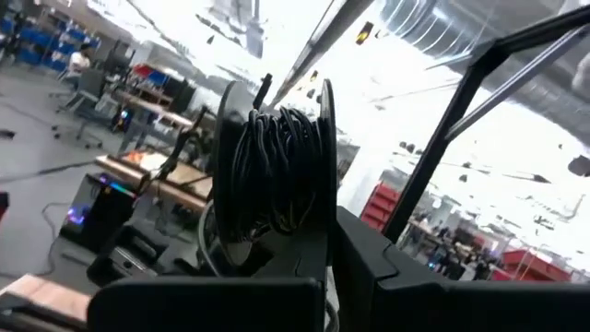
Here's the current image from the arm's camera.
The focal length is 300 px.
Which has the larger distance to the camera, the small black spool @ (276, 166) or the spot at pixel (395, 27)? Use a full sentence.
Seen from the camera, of the small black spool @ (276, 166) and the spot at pixel (395, 27) the further one is the spot at pixel (395, 27).

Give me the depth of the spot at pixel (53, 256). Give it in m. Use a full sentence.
The spot at pixel (53, 256) lies at roughly 2.01 m from the camera.

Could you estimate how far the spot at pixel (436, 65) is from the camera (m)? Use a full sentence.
In this image, the depth of the spot at pixel (436, 65) is roughly 2.66 m.

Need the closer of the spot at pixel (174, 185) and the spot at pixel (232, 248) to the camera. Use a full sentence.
Between the spot at pixel (174, 185) and the spot at pixel (232, 248), the lens is nearest to the spot at pixel (232, 248).

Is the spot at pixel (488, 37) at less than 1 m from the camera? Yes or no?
No

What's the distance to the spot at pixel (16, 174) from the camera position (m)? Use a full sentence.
The spot at pixel (16, 174) has a depth from the camera of 2.74 m.

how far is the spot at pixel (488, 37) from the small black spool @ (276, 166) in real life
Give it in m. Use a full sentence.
The distance of the small black spool @ (276, 166) from the spot at pixel (488, 37) is about 2.86 m.

